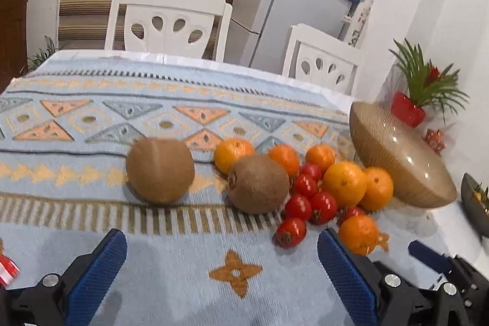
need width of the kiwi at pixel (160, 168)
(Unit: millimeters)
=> Just about 58mm.
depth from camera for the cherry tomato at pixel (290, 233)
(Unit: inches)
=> The camera is 7.6in from the cherry tomato at pixel (290, 233).
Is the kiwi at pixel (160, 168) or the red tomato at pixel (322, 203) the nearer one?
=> The kiwi sits closer.
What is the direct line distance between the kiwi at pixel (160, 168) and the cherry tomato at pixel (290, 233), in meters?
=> I'd say 0.121m.
